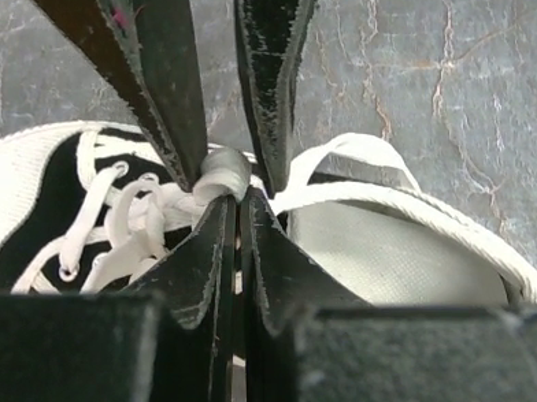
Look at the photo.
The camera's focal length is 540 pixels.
Input: Rotate the picture 270 degrees clockwise. Does the small knot seen at <225, 167> end up below or above the shoe seen at <71, 207>?
Output: Above.
Input: In image pixel coordinates, with x growing rightward, does the shoe seen at <71, 207> have a larger x value than the small knot seen at <225, 167>?
Output: No.
